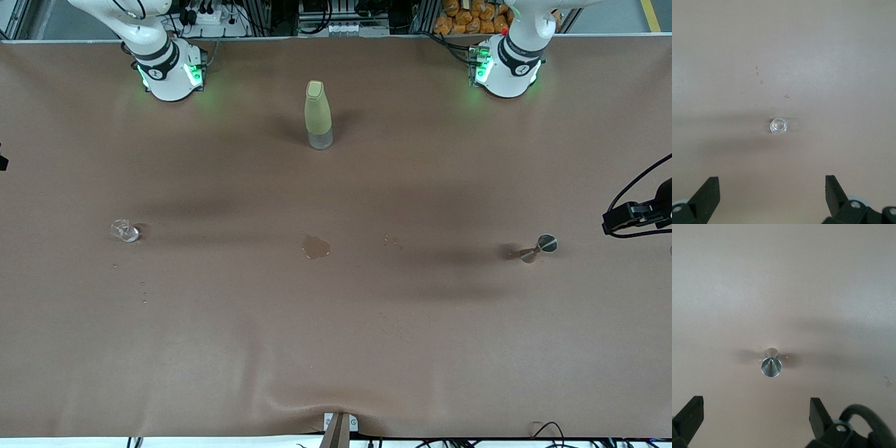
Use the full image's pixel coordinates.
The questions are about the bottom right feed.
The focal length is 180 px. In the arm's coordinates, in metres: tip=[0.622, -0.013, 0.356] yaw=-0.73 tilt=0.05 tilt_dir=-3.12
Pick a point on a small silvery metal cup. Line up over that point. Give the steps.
Small silvery metal cup: at (772, 363)
Spot straight below the gripper: (768, 343)
Offset right in the image ≈ 0.010 m
Offset up in the image ≈ -0.032 m
Image right, in the arm's axes = (cos(yaw), sin(yaw)) = (cos(-0.73), sin(-0.73)) = (0.745, -0.667)
Image up, in the arm's axes = (-sin(yaw), cos(yaw)) = (0.667, 0.745)
Move = offset right · image right + offset up · image up = 0.010 · (0.745, -0.667) + (-0.032) · (0.667, 0.745) = (-0.014, -0.031) m
New position = tip + move = (0.622, -0.013) + (-0.014, -0.031) = (0.608, -0.044) m
Distance to move = √((-0.014)² + (-0.031)²) = 0.034 m
Lined up to begin with (within 0.02 m)? 0.034 ≥ 0.02, so no
